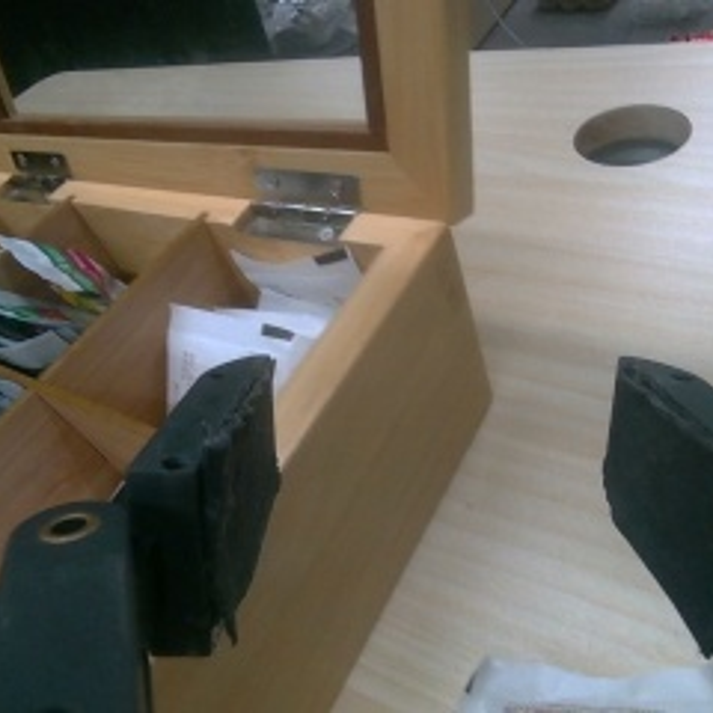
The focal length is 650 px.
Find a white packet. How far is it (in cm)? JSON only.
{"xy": [512, 678], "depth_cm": 15.6}
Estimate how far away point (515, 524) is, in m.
0.18
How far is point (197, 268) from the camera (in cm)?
19.6
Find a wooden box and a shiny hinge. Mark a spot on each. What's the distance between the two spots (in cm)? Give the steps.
Wooden box: pixel (384, 396), depth: about 15.4 cm
Shiny hinge: pixel (307, 203), depth: about 18.5 cm
Gap across the image: about 5.8 cm
Depth gap = 18.5 - 15.4 = 3.1 cm
Straight-line distance = sqrt(gap across the image^2 + depth gap^2) = sqrt(5.8^2 + 3.1^2) = 6.6 cm
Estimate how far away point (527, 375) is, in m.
0.22
